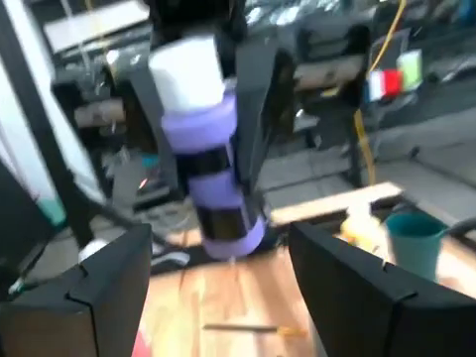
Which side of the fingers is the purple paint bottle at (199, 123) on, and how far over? About 0.9 centimetres to the left, I think.
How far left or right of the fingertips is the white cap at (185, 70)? 1.4 centimetres to the left to line up with the white cap at (185, 70).
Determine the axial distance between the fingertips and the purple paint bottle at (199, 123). Around 2.7 centimetres to go.
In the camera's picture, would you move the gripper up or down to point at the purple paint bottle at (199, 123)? Up in the wrist-cam view.
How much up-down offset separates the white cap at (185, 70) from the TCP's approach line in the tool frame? 5.1 centimetres up relative to the gripper axis.
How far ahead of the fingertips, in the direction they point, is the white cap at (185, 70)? Still 2.9 centimetres.
